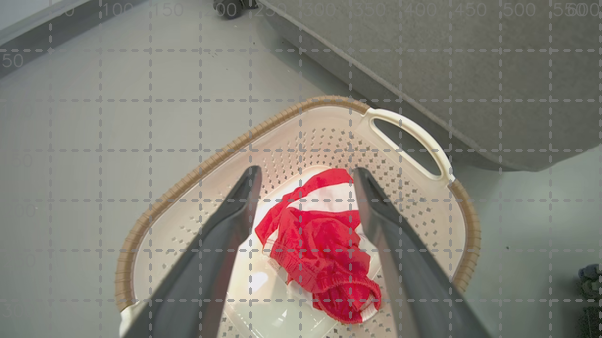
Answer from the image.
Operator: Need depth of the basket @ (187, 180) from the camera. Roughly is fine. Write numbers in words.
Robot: Two hundred eleven millimetres.
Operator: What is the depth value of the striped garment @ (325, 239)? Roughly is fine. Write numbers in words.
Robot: Two hundred seventy-nine millimetres.
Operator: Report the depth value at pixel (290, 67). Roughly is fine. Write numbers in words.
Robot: Four hundred seventy-five millimetres.
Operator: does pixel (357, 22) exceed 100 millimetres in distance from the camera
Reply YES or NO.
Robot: YES.
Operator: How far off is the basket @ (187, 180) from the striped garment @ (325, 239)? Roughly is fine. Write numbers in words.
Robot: One hundred sixty-nine millimetres.
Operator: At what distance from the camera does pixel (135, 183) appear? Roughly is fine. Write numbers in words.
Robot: Three hundred fifty-seven millimetres.
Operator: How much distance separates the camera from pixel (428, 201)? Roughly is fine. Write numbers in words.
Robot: Two hundred sixty millimetres.
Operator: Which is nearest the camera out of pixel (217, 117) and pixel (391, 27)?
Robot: Pixel (391, 27).
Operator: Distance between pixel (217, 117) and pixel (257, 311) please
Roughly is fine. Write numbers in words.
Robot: Three hundred sixteen millimetres.
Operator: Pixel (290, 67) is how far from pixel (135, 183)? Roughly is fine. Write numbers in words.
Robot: Three hundred fifty-three millimetres.
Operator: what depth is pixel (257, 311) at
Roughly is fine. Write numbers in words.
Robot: Two hundred ninety-four millimetres.
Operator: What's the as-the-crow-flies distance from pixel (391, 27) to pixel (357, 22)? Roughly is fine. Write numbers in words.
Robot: Forty-six millimetres.
